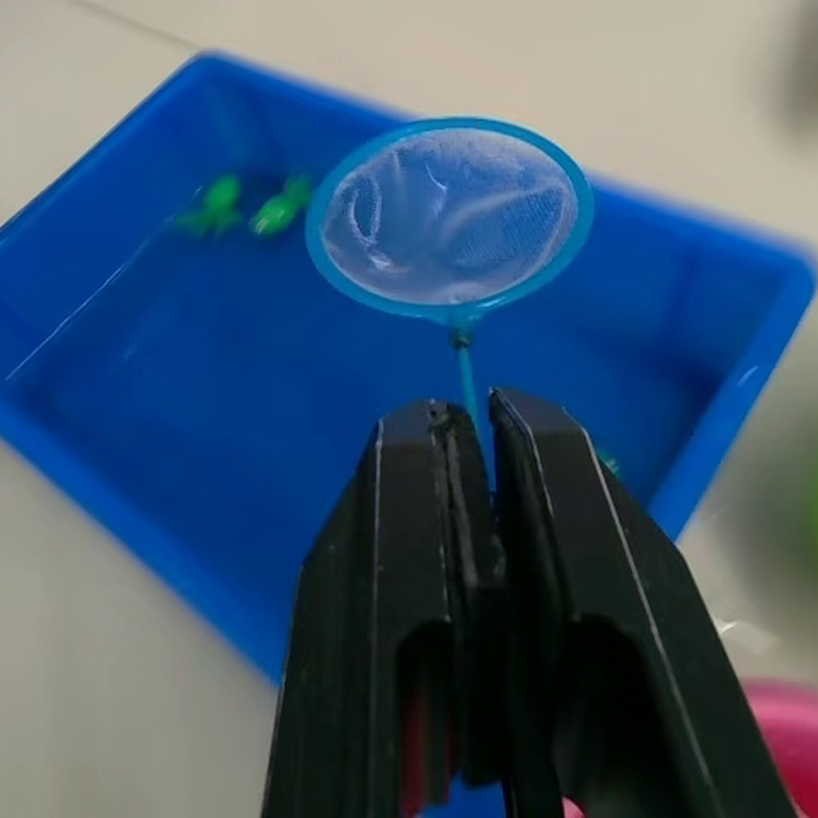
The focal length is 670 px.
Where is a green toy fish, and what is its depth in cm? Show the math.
Location: (218, 213)
Endpoints: (194, 233), (241, 188)
Apparent size = √((241 - 194)² + (233 - 188)²) = 65 px
Real size ≈ 3.5 cm
Distance from the camera = focal length · real size / apparent size = 670 · 3.5 / 65 = 36.1 cm
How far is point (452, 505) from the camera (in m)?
0.067
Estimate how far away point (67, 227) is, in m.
0.312
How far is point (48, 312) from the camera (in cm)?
32.0
